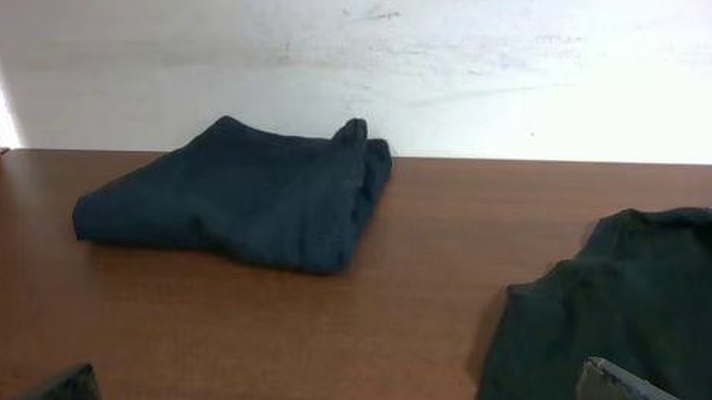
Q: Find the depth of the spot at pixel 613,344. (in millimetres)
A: Somewhere near 332 mm.
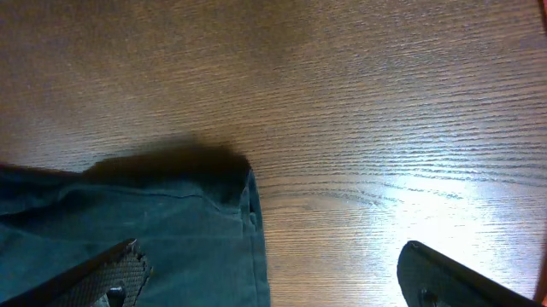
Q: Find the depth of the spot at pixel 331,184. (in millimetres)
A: Somewhere near 184 mm.
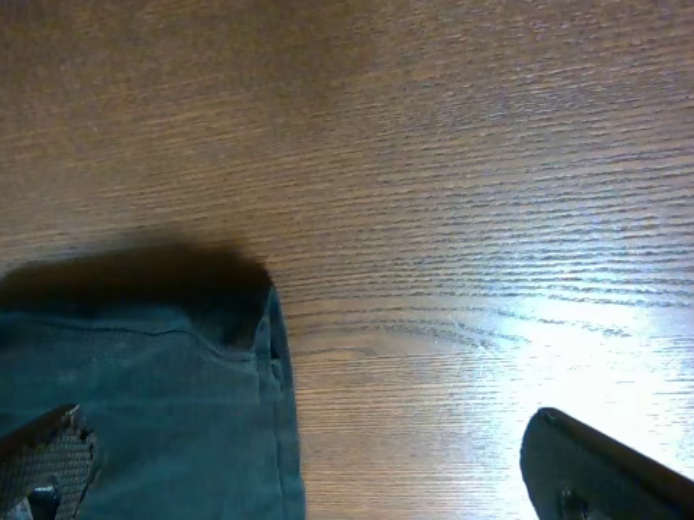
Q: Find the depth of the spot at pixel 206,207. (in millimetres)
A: Somewhere near 173 mm.
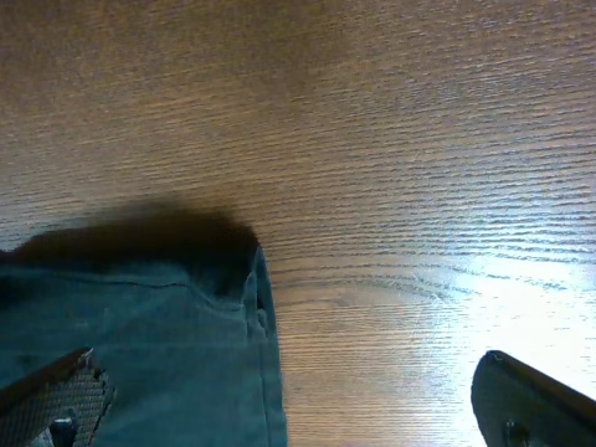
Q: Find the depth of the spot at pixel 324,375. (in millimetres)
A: Somewhere near 215 mm.
